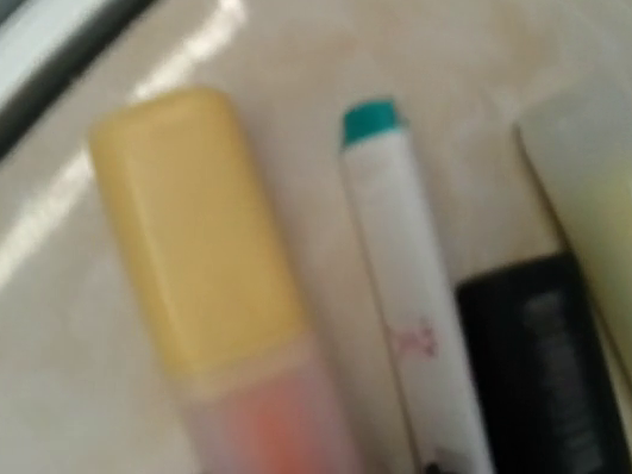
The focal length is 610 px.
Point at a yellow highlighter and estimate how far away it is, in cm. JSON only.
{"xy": [188, 209], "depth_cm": 8.9}
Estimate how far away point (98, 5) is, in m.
0.101
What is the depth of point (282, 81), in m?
0.105
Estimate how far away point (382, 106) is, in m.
0.106
